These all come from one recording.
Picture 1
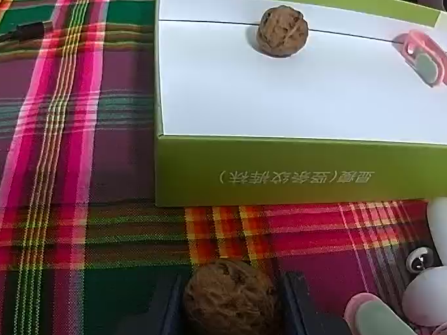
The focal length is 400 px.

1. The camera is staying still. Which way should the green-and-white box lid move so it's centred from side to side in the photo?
Left.
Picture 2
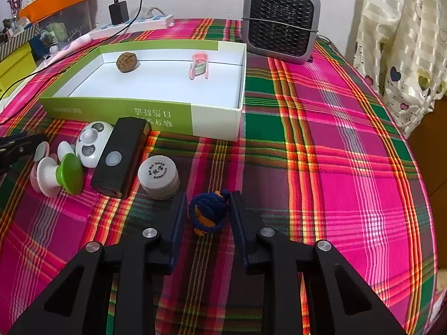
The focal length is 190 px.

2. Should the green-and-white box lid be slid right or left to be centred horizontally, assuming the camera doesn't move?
Right.
